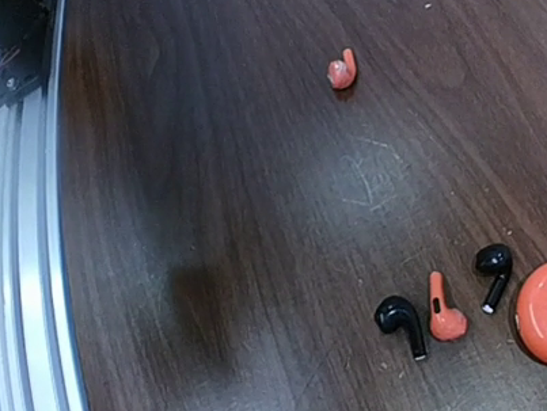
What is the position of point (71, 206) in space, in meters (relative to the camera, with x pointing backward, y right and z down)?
(-0.295, -0.138, 0.000)

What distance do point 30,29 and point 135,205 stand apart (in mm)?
265

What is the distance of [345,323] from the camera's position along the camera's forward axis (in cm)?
21.0

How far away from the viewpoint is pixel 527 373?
0.571 feet

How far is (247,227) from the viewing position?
0.25 meters

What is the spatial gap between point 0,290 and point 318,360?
22.8cm

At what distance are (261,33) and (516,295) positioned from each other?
23.9 cm

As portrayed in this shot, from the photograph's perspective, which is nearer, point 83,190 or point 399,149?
point 399,149

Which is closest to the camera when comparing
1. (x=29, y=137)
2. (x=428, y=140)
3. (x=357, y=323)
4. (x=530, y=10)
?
(x=357, y=323)

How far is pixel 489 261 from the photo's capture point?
0.19 meters

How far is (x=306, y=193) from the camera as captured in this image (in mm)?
246

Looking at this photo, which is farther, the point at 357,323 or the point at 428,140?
the point at 428,140

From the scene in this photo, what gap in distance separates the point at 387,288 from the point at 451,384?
55 millimetres

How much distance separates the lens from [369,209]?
0.23 meters

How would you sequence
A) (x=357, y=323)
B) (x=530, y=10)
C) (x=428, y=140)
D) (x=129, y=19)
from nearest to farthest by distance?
1. (x=357, y=323)
2. (x=428, y=140)
3. (x=530, y=10)
4. (x=129, y=19)

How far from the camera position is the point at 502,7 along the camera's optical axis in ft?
0.88

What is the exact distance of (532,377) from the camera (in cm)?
17.2

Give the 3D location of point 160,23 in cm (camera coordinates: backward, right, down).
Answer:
(-35.6, -9.5, -15.0)

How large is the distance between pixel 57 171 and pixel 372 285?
238mm

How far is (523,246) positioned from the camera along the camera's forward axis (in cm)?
19.9

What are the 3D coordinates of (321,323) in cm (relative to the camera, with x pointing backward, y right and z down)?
(-21.3, 2.2, 5.6)

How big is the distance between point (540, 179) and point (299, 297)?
5.48 inches

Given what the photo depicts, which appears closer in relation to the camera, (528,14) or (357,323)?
(357,323)
